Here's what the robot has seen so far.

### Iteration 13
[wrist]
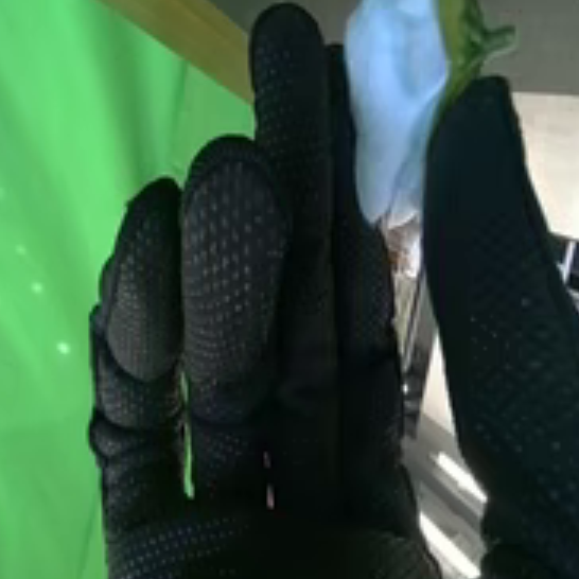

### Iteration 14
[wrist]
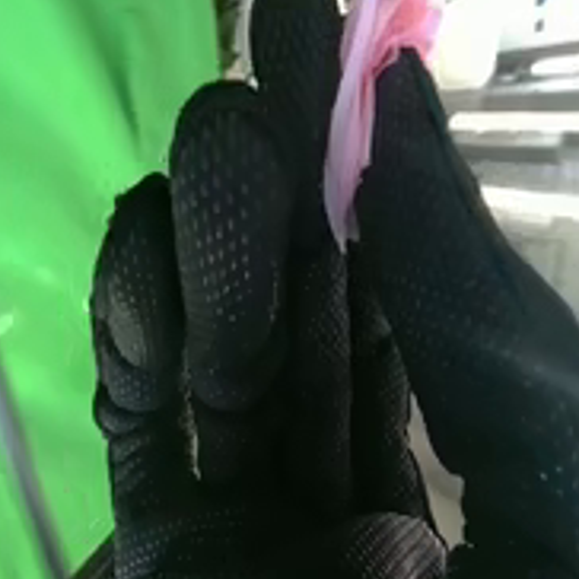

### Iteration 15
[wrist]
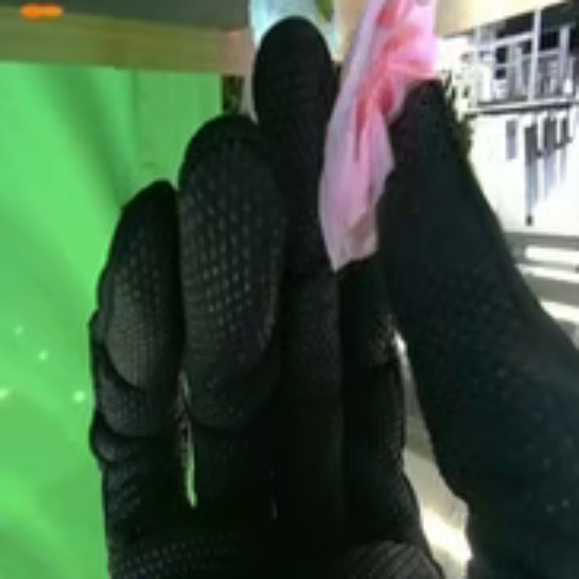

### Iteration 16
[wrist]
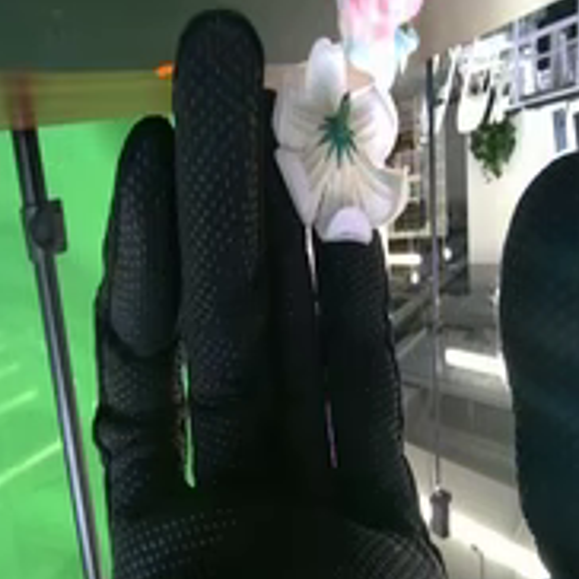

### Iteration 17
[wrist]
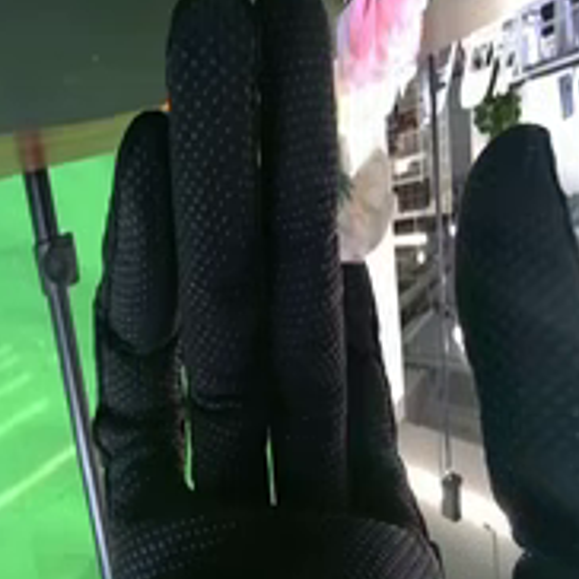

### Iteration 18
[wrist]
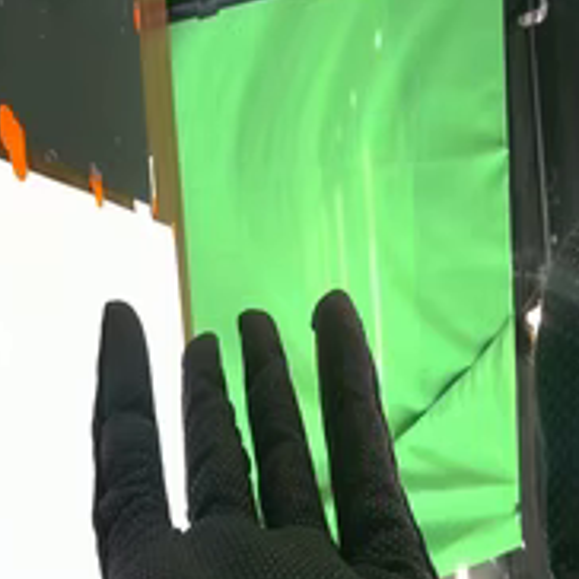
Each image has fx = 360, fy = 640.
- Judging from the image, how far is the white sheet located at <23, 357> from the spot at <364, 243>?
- Around 1.342m.
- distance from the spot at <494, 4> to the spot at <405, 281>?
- Around 0.687m.
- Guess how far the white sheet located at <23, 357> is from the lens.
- Around 0.172m.
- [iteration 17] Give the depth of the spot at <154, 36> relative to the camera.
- Around 0.186m.
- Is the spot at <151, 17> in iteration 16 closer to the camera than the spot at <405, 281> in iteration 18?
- Yes.
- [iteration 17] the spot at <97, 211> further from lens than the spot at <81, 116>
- Yes.
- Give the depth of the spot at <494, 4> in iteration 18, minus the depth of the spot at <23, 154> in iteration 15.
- 0.471m.
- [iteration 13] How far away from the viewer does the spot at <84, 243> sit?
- Around 1.048m.
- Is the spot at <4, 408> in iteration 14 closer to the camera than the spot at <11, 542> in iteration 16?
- Yes.
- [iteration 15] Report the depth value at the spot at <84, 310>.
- Around 1.122m.
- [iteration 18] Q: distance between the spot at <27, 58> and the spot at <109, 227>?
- Around 0.095m.
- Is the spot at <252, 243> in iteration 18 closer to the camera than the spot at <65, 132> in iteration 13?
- No.
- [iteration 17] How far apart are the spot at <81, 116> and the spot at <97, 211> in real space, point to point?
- Around 1.008m.
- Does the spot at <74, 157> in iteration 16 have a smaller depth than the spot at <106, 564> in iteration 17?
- No.
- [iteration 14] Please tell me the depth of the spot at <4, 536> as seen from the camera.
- Around 1.058m.
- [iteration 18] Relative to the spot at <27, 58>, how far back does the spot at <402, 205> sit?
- Around 1.265m.
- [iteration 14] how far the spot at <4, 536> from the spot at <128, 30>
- Around 0.978m.
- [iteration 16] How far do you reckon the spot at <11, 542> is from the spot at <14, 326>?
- Around 0.374m.
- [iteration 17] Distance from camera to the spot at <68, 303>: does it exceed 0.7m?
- No.
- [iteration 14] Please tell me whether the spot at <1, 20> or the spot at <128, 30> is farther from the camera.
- The spot at <128, 30>.
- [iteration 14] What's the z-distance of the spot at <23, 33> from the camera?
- Around 0.935m.
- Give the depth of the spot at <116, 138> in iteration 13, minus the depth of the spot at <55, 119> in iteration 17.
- 0.825m.
